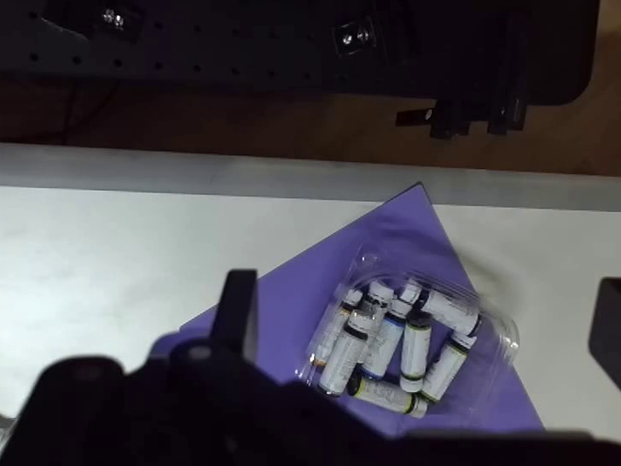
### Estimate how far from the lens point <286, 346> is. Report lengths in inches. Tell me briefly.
23.2 inches or so.

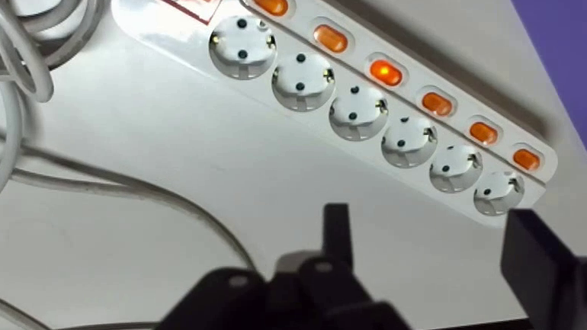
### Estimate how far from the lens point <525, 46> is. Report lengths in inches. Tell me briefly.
15.2 inches or so.

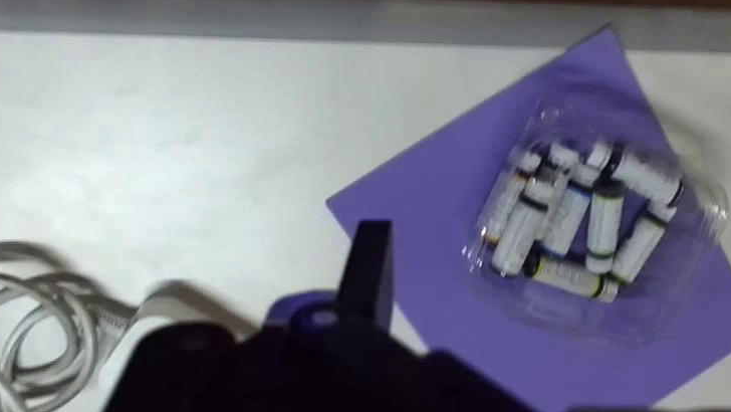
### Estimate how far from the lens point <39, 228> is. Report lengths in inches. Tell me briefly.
22.0 inches or so.

